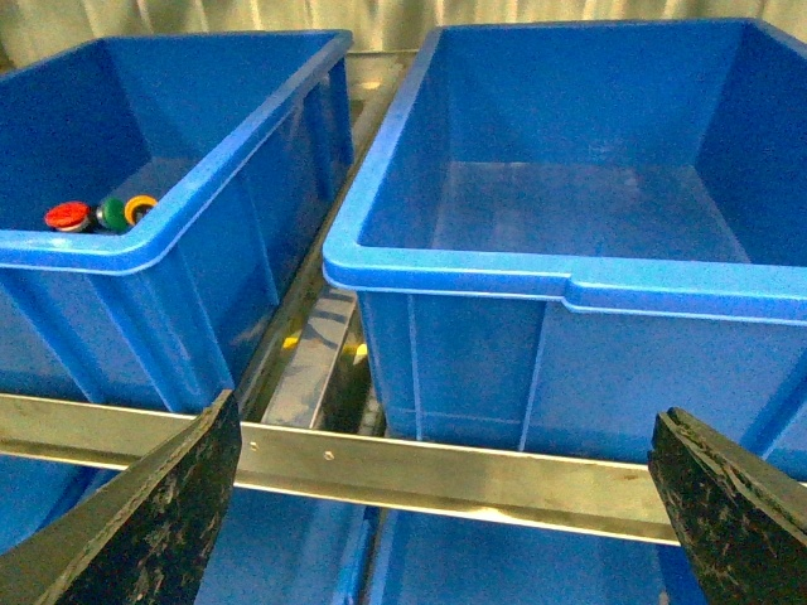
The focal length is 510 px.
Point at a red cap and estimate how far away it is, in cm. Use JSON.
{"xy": [68, 214], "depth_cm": 59.4}
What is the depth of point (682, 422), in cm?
9.1
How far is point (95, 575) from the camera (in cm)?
6.1
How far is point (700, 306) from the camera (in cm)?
20.3
